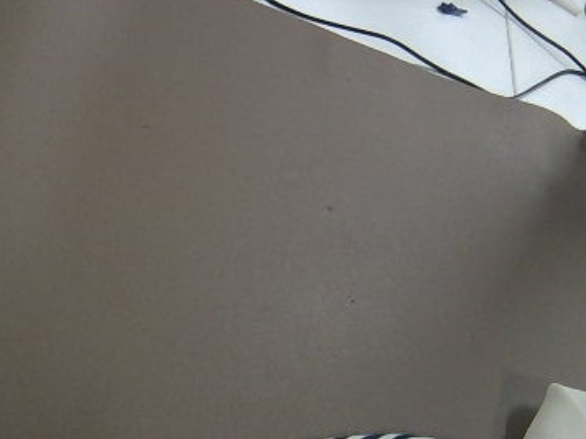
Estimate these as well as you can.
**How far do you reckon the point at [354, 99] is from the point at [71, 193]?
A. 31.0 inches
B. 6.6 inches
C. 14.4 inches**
B. 6.6 inches

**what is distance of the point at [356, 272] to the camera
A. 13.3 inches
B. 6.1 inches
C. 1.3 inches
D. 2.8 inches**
A. 13.3 inches

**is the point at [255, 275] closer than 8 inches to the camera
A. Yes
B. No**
B. No

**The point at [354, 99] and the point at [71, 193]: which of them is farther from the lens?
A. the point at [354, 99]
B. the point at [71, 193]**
A. the point at [354, 99]

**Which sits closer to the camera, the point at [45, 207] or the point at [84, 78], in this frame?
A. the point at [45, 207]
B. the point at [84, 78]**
A. the point at [45, 207]

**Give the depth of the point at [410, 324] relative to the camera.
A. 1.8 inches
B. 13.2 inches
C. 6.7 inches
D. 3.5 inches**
B. 13.2 inches

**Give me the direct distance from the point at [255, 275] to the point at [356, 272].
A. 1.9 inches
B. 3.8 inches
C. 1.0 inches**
A. 1.9 inches

